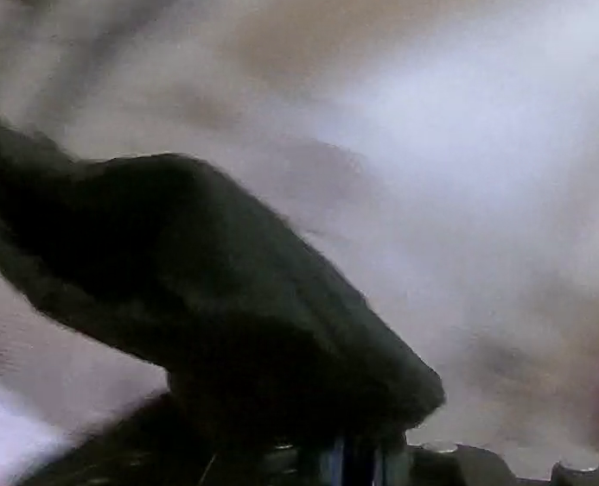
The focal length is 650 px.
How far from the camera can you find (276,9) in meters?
0.444

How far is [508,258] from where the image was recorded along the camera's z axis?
0.484m

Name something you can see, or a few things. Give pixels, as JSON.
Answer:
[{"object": "black garment", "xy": [207, 260]}]

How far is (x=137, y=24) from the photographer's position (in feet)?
1.450

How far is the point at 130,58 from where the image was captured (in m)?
0.442

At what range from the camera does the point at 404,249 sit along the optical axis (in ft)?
1.622

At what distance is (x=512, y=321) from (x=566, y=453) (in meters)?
0.116

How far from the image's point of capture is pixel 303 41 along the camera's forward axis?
0.456 metres

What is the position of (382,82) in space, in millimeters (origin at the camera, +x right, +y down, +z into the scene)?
(61, -121, 470)

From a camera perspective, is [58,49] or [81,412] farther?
[81,412]

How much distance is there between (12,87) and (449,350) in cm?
40.3

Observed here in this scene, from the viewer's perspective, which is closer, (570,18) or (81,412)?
(570,18)

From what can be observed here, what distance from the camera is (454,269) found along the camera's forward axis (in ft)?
1.613

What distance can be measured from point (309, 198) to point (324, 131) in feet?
0.175

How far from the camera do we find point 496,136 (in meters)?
0.473

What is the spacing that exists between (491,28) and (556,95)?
0.073m

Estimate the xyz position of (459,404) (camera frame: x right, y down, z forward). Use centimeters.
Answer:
(12.9, 13.2, 50.0)
